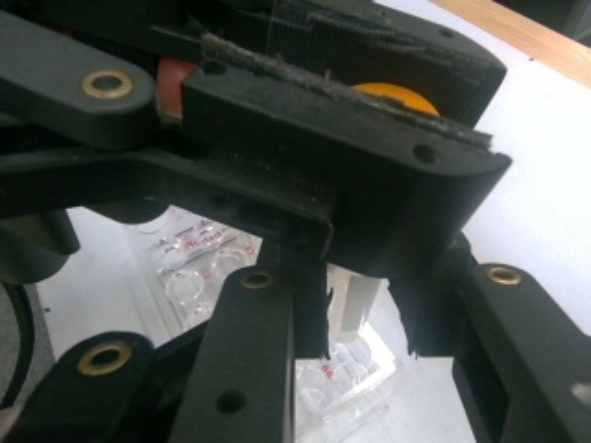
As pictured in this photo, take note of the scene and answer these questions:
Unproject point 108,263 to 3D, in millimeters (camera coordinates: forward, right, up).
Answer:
(295, -132, -29)

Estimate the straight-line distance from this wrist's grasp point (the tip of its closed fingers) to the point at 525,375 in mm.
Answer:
57

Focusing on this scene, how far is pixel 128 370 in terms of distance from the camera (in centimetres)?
6.8

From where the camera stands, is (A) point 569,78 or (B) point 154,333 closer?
(B) point 154,333

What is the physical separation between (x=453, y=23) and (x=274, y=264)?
47.1cm

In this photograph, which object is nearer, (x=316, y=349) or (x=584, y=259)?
(x=316, y=349)

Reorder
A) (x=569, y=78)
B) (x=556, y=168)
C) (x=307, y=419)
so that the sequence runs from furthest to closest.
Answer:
(x=569, y=78)
(x=556, y=168)
(x=307, y=419)

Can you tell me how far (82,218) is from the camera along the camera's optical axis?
0.323m

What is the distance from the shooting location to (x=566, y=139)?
33.0cm

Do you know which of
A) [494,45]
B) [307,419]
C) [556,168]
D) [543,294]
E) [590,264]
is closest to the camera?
[543,294]

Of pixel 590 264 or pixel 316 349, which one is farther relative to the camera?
pixel 590 264

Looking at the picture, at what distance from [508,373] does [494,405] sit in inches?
0.57

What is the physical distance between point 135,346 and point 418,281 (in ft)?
0.196

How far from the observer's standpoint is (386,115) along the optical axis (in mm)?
47

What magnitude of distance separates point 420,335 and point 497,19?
53.6 centimetres

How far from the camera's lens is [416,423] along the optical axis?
214 millimetres

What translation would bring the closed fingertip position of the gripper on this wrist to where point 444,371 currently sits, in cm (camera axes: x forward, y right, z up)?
(11.7, 6.9, -8.2)

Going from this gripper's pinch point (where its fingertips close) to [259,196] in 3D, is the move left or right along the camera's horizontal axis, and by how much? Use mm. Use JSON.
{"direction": "left", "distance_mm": 22}

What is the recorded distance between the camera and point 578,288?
0.249 metres

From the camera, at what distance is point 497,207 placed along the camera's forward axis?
0.963 feet

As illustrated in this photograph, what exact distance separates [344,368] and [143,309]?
13.6cm

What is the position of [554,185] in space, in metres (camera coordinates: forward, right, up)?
(0.302, 0.206, 0.029)

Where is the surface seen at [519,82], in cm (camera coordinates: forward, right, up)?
(38.2, 22.4, 13.9)

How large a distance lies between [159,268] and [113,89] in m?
0.255

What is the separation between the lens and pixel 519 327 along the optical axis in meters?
0.068

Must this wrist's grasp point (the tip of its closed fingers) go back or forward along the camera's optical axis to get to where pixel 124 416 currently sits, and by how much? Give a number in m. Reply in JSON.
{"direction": "back", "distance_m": 0.051}

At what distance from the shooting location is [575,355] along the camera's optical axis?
6.1 centimetres
